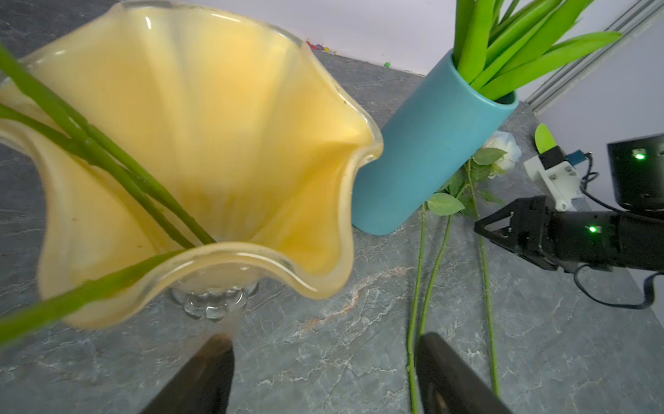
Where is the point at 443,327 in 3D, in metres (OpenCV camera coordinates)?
(0.141, 0.142, 0.367)

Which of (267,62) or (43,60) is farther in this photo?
(267,62)

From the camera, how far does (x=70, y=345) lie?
23.1 centimetres

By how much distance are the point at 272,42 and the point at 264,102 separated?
31 mm

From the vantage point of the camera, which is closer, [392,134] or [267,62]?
[267,62]

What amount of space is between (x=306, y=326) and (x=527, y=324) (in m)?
0.330

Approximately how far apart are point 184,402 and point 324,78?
5.22 inches

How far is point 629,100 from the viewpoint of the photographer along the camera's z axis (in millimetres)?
600

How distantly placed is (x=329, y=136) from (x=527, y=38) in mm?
172

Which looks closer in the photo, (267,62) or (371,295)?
(267,62)

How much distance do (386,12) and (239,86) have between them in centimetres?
49.3

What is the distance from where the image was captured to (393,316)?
0.349 metres

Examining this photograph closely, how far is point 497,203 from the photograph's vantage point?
513mm

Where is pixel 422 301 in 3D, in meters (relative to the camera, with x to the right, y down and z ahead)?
(0.116, 0.114, 0.372)

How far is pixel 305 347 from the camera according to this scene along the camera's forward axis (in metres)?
0.298

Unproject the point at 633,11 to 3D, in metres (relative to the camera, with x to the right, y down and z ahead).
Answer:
(0.630, -0.385, 0.583)

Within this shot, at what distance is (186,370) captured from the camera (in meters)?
0.080

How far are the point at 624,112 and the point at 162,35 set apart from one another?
2.818ft

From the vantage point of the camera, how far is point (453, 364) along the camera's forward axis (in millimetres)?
79

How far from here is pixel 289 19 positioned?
496 mm

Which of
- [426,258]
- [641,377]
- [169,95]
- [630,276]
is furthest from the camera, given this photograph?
[630,276]

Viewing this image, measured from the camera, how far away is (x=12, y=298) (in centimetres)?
22.8

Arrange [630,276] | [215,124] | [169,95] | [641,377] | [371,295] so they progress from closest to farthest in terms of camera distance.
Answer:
1. [169,95]
2. [215,124]
3. [371,295]
4. [641,377]
5. [630,276]
